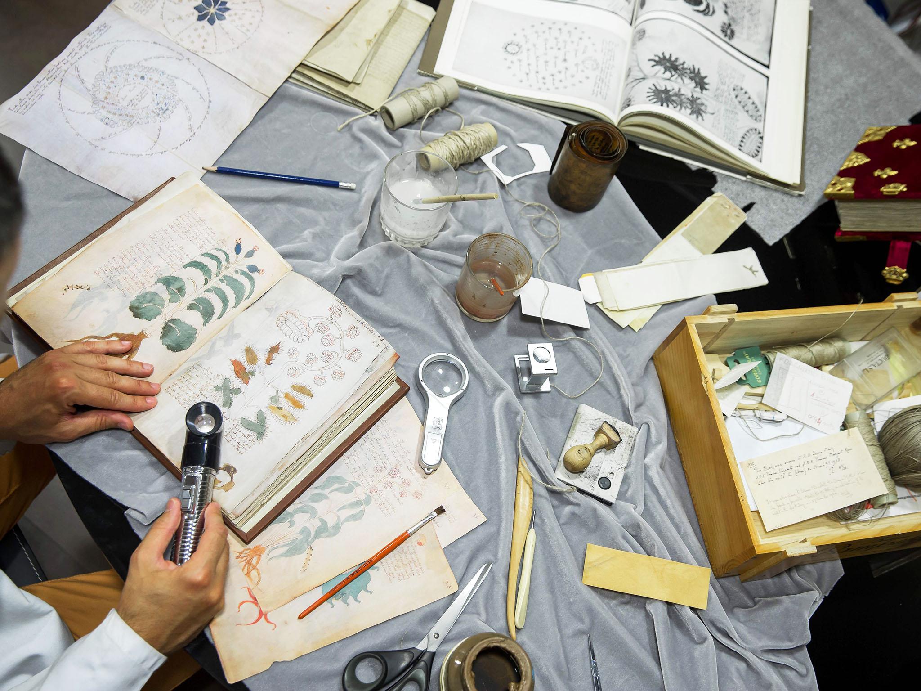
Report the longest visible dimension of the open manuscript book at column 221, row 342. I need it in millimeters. 322 mm
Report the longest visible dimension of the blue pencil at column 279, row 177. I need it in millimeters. 173 mm
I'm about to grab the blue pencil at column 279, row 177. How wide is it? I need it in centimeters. 0.7 cm
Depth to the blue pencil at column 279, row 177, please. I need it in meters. 0.844 m
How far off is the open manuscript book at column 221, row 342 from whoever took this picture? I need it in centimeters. 70.6 cm
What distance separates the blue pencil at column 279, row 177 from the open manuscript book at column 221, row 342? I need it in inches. 9.3 in
